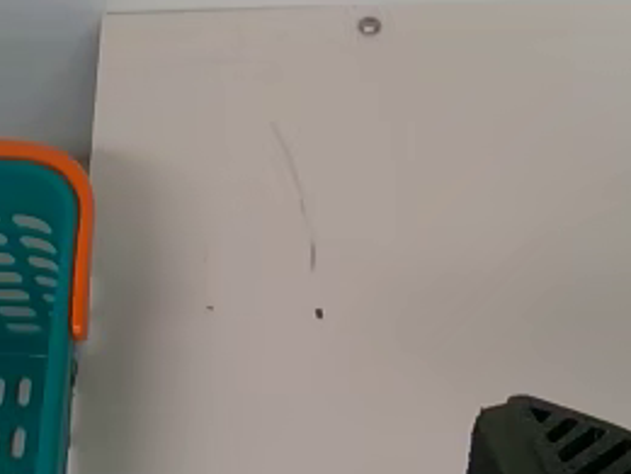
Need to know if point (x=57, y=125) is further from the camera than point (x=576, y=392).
Yep
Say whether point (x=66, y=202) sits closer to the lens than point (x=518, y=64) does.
Yep
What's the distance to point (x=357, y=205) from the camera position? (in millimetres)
Approximately 538 mm
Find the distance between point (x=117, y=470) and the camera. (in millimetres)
Approximately 447 mm
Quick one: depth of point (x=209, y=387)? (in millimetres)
Approximately 473 mm
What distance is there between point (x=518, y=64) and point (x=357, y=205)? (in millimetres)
Approximately 146 mm
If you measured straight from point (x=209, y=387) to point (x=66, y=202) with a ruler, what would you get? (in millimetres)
Approximately 117 mm
